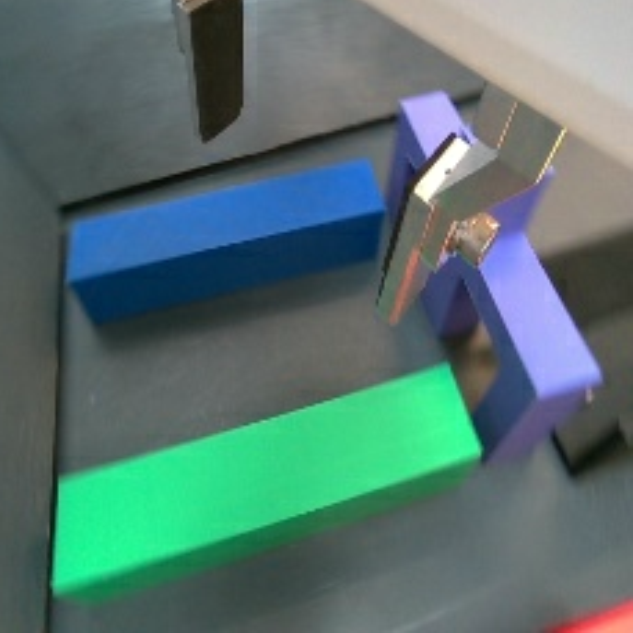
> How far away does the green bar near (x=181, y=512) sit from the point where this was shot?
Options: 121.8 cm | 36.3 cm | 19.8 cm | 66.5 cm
19.8 cm
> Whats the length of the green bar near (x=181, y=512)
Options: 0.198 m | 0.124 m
0.198 m
